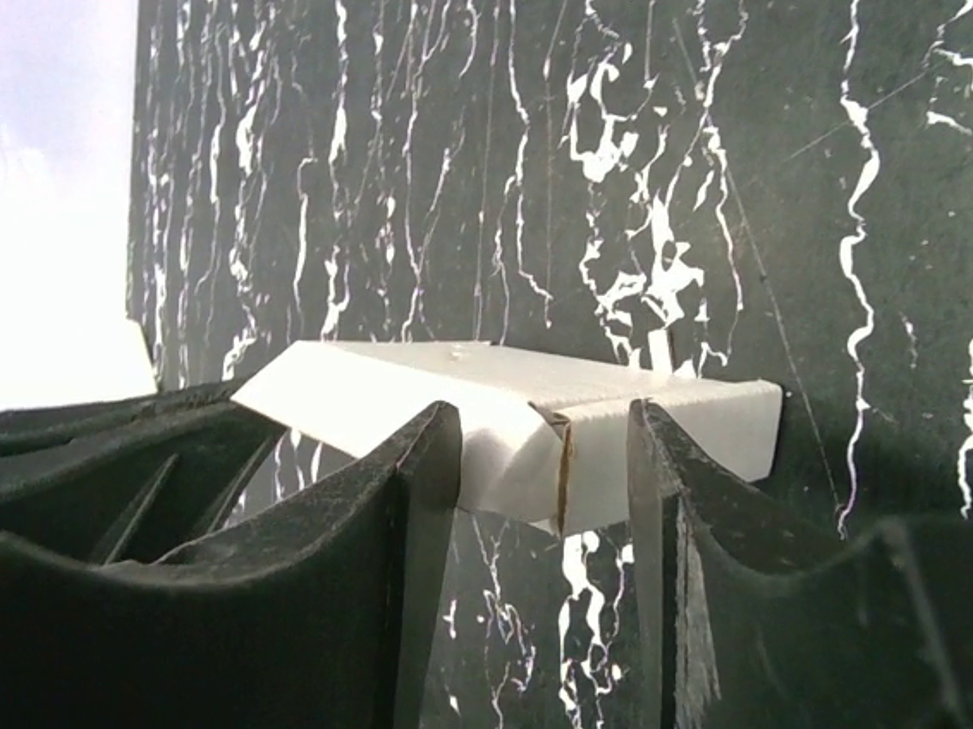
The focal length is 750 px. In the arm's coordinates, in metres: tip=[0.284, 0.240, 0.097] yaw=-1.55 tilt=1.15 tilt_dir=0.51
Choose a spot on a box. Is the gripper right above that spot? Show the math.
Box: at (509, 425)
Going straight down, the gripper lands at: (558, 416)
Offset right in the picture ≈ -0.006 m
Offset up in the picture ≈ -0.002 m
Picture right, in the arm's axes = (cos(yaw), sin(yaw)) = (cos(-1.55), sin(-1.55)) = (0.021, -1.000)
Picture up, in the arm's axes = (-sin(yaw), cos(yaw)) = (1.000, 0.021)
Move = offset right × picture right + offset up × picture up = -0.006 × (0.021, -1.000) + (-0.002) × (1.000, 0.021) = (-0.002, 0.006) m
Goal = tip + move = (0.284, 0.240) + (-0.002, 0.006) = (0.282, 0.246) m
Length of the move = √((-0.002)² + 0.006²) = 0.006 m
Lined up (within 0.02 m)? 0.006 < 0.02, so yes
